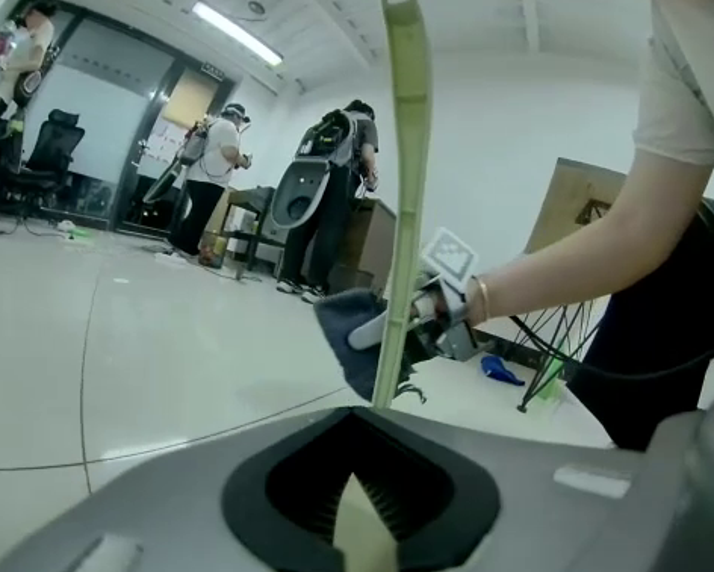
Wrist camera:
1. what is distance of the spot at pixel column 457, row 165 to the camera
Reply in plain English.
The camera is 1.61 meters from the spot at pixel column 457, row 165.
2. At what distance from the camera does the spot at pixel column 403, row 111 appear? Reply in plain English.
Depth: 0.12 meters.
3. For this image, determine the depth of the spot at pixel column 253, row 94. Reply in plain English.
Depth: 2.62 meters.
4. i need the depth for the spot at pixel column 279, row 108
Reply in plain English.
Around 2.90 meters.
